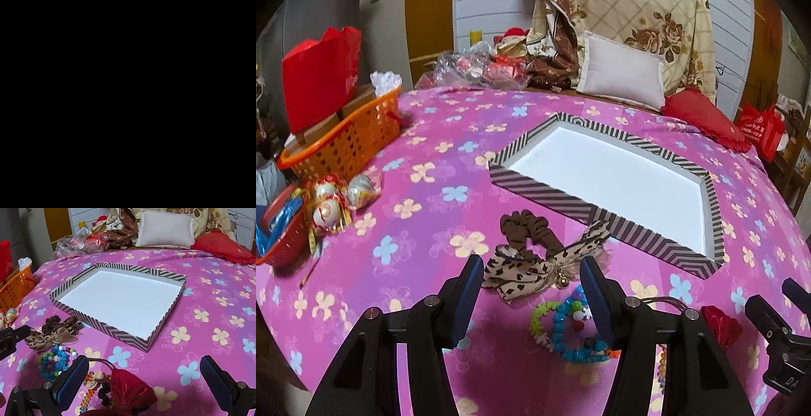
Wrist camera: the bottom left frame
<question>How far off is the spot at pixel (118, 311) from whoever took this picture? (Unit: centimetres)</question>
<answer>29.6 centimetres</answer>
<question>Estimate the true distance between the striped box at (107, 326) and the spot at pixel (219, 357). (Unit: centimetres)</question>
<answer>20.0 centimetres</answer>
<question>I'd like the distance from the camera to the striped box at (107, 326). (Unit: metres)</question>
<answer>0.223 metres</answer>
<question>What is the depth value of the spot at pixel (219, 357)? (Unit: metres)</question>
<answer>0.174 metres</answer>
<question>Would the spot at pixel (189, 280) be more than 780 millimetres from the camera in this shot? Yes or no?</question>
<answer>no</answer>
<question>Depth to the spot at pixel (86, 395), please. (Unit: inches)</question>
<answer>6.5 inches</answer>
